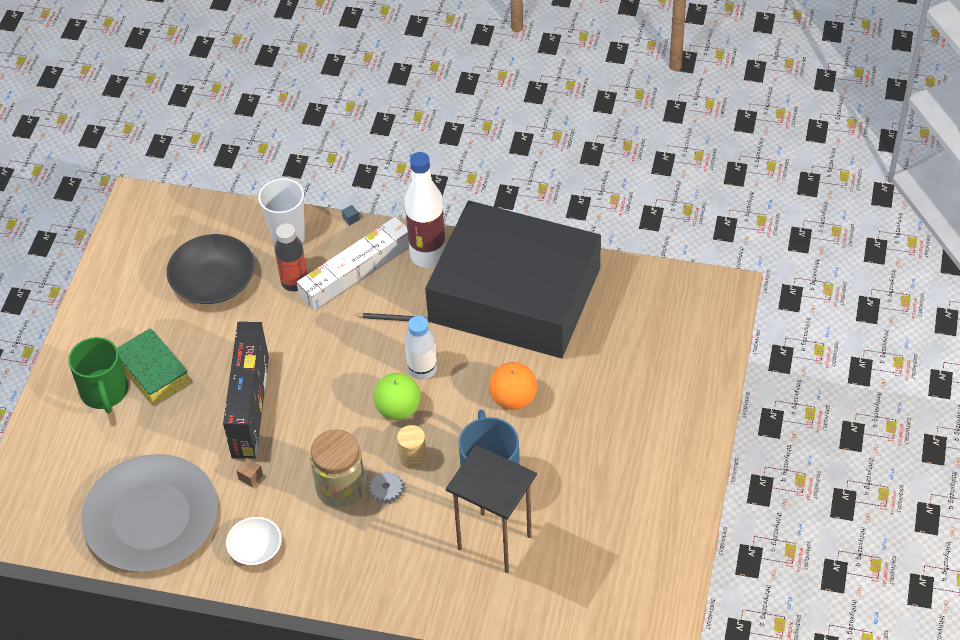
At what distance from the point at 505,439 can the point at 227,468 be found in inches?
16.77

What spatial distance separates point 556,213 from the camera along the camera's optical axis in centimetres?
405.2

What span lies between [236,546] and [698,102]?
184.8 cm

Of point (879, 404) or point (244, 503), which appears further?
point (879, 404)

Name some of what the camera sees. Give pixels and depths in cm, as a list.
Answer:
- cup (283, 205): 313.6 cm
- bowl (253, 540): 281.0 cm

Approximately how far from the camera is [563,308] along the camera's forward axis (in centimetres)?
294.3

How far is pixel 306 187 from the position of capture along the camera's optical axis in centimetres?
412.1

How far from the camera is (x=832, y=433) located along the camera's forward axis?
369.2cm

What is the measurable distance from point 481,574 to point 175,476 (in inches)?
19.36

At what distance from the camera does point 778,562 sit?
11.563 ft

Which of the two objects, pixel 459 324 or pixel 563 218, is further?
pixel 563 218

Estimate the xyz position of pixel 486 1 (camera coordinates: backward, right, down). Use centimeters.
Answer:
(-445.0, 1.5, -74.2)

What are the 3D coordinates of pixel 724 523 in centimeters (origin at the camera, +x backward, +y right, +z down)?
(-357.9, 45.8, 38.1)

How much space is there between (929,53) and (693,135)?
59.3cm

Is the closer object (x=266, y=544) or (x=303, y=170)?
(x=266, y=544)

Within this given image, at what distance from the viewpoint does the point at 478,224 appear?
3051 millimetres

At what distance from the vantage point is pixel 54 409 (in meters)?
2.970

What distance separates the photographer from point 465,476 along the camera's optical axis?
2.669 m
